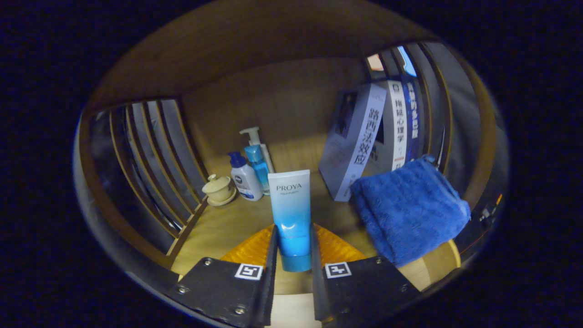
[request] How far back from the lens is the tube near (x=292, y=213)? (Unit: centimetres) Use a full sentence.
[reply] The range from the camera to the tube near (x=292, y=213) is 13.1 centimetres.
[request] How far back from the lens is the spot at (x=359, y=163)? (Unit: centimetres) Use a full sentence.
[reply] The range from the camera to the spot at (x=359, y=163) is 24.3 centimetres.
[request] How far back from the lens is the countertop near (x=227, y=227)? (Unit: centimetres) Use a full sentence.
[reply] The range from the camera to the countertop near (x=227, y=227) is 26.7 centimetres.
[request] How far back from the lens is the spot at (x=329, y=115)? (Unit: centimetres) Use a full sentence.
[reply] The range from the camera to the spot at (x=329, y=115) is 35.8 centimetres.
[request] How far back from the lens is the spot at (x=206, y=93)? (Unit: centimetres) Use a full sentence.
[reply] The range from the camera to the spot at (x=206, y=93) is 29.4 centimetres.
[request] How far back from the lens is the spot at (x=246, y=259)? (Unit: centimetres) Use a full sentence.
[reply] The range from the camera to the spot at (x=246, y=259) is 7.5 centimetres.
